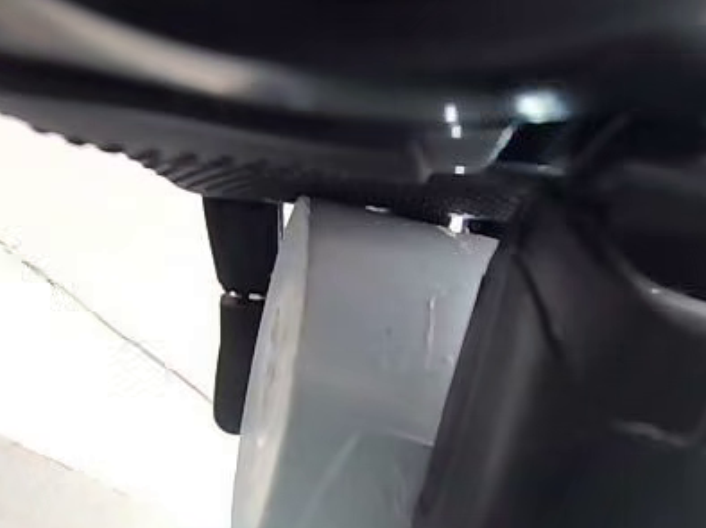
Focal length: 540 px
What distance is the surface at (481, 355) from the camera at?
about 6.1 cm

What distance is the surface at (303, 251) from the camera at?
about 8.7 cm

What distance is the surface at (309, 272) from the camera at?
about 8.4 cm

